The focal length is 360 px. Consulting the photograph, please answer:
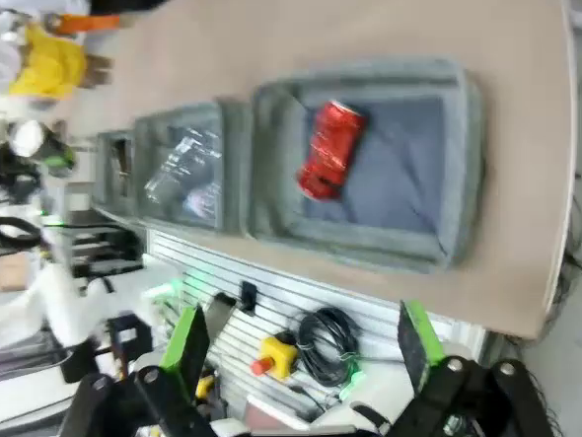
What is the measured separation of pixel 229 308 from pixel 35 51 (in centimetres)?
227.2

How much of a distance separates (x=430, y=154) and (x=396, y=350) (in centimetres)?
35.8

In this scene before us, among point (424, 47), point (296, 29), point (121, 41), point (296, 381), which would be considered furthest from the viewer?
point (121, 41)

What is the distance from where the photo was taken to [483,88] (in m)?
0.34

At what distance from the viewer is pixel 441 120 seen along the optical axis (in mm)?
372

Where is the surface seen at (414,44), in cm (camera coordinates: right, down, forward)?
(15.4, -21.6, 39.1)

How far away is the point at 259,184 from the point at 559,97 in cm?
40.1

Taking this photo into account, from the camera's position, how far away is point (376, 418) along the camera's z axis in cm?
43.8

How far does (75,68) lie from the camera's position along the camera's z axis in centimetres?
203.5

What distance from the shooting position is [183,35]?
723 mm

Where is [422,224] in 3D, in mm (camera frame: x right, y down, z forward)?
(154, 7, 399)

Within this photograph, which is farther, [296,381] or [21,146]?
[296,381]

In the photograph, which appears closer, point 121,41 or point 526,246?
point 526,246

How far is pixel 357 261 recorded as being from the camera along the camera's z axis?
0.38 meters

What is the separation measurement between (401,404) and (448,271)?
238 mm

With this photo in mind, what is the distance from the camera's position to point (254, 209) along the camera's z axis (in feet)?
1.63

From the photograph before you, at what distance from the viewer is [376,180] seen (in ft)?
1.44

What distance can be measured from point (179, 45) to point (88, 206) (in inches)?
76.60

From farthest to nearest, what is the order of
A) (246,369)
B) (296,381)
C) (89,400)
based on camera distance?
(246,369), (296,381), (89,400)

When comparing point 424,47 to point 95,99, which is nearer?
point 424,47

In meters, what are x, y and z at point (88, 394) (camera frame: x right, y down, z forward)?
(-0.057, 0.049, 0.081)

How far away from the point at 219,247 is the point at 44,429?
150.55 inches

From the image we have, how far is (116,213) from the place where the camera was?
0.86 m
